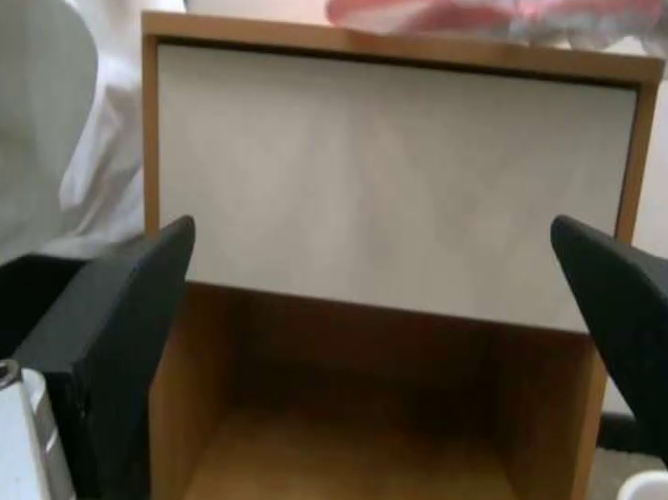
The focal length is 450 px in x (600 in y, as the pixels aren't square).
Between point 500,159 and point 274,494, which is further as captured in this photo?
point 274,494

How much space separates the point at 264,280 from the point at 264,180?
0.063 meters

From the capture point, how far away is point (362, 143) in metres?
0.342

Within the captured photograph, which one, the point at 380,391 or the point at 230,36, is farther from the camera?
the point at 380,391

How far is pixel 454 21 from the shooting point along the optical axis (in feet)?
0.927

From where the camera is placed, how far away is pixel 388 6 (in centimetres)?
29.5

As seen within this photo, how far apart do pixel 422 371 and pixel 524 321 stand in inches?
13.62

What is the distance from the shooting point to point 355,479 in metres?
0.537

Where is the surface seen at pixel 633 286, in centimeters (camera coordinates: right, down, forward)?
(5.9, 0.5, 8.9)

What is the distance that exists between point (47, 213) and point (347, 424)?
45.0 cm

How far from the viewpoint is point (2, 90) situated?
8.08 inches

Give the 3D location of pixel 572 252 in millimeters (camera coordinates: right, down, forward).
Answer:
(59, 0, 111)

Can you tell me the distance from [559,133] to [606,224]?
0.067 m

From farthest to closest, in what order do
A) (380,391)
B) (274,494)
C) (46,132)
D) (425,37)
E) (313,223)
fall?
(380,391), (274,494), (313,223), (425,37), (46,132)

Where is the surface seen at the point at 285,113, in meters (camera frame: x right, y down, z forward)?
(-0.037, -0.079, 0.341)

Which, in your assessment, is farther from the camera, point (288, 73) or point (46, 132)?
point (288, 73)

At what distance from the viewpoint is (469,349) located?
679mm

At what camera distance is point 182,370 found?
0.447 m

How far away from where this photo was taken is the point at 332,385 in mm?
680

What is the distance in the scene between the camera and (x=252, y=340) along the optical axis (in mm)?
709

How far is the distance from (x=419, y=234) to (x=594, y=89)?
14.7 cm

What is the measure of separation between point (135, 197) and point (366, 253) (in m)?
0.244

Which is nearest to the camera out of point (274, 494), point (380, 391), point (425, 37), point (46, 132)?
point (46, 132)
